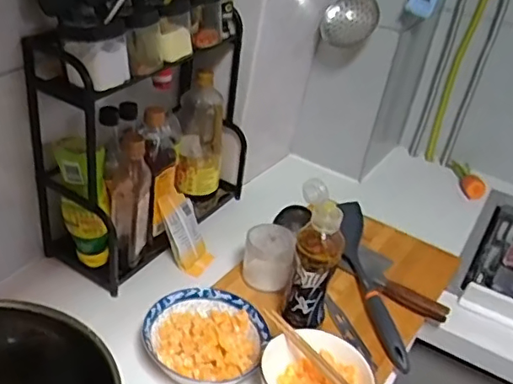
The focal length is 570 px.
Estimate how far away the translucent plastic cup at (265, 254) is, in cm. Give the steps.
Endpoints: (268, 223), (268, 293)
Physical size ~ 11.6 cm
Size in pixels = 293 - 223 = 70 px
Depth = focal length * physical size / size in pixels = 570 * 11.6 / 70 = 94.5 cm
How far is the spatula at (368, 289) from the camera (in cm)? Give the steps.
Endpoints: (341, 203), (396, 370)
Physical size ~ 29.5 cm
Size in pixels = sqrt((396 - 341)**2 + (370 - 203)**2) = 176 px
Depth = focal length * physical size / size in pixels = 570 * 29.5 / 176 = 95.5 cm
